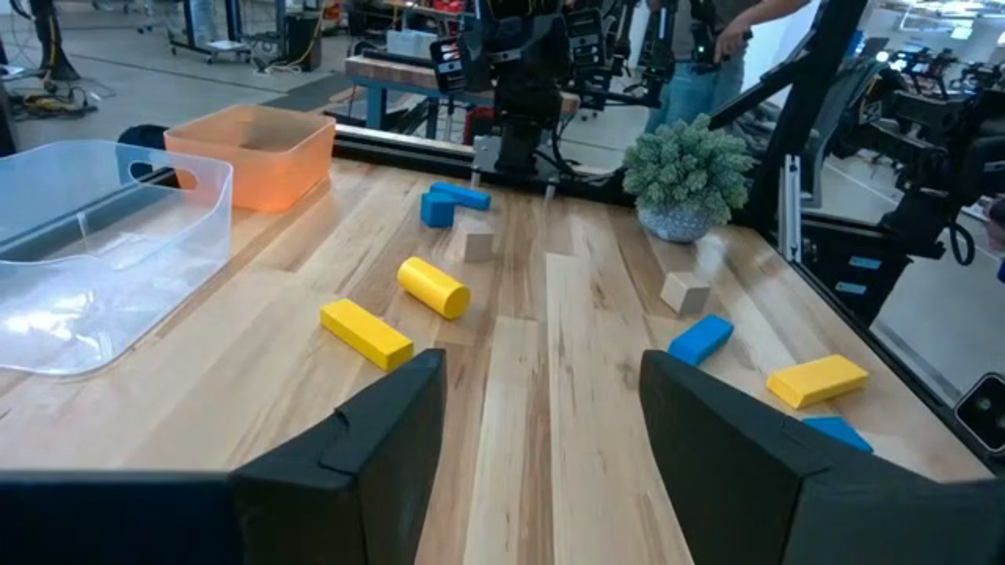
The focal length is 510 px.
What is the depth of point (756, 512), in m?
0.07
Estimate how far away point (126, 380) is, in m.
0.30
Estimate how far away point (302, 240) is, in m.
0.50
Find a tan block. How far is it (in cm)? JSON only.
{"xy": [685, 292], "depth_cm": 47.8}
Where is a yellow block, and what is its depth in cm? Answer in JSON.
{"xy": [825, 377], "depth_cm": 40.2}
